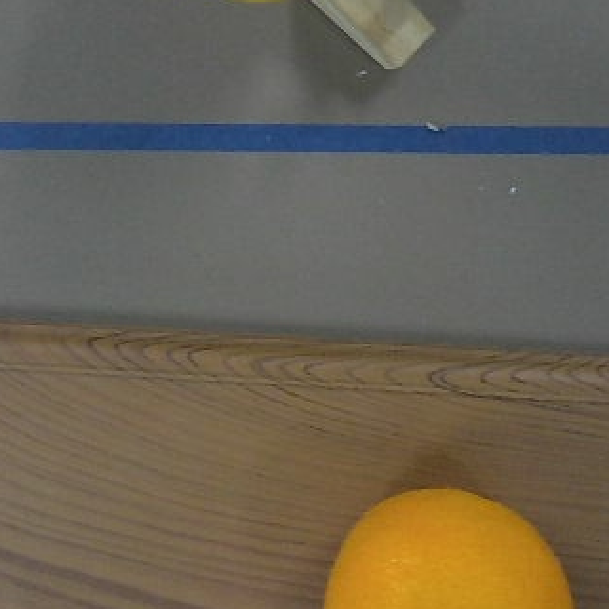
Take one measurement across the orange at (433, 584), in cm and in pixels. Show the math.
Physical span ≈ 7.4 cm
Opposite edges: (328, 584), (568, 584)
Apparent span = 568 − 328 = 240 px
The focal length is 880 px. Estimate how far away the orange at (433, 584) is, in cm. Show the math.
Distance = focal length × physical span ÷ apparent span = 880 × 7.4 ÷ 240 = 27.1 cm
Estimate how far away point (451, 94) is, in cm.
31.8
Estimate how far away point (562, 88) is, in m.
0.318
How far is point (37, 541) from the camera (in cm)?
29.9
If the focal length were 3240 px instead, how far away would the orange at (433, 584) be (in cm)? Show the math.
Distance = focal length × physical span ÷ apparent span = 3240 × 7.4 ÷ 240 = 99.9 cm
